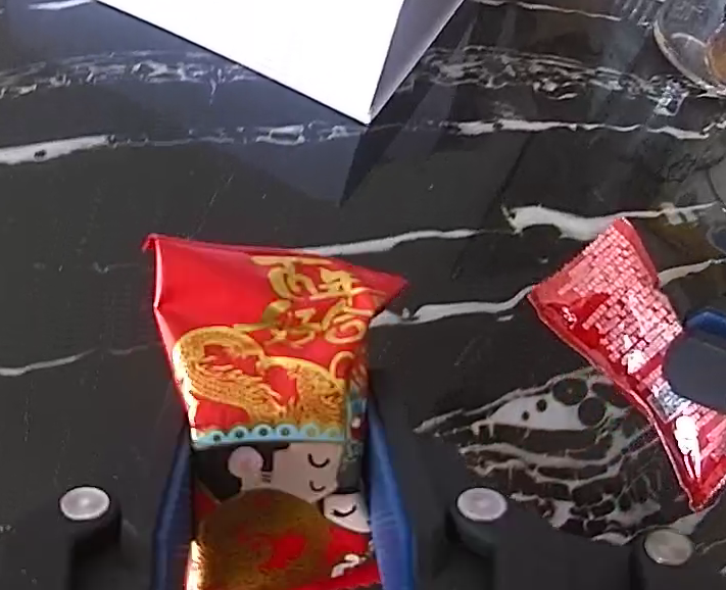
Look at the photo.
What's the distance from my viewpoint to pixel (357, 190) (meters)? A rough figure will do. approx. 0.22m
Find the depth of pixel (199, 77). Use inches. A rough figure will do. approx. 9in
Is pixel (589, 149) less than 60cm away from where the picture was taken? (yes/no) yes
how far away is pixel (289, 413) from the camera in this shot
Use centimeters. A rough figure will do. approx. 10cm
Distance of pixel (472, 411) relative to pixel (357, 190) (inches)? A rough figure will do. approx. 3in
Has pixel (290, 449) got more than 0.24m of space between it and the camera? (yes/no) no
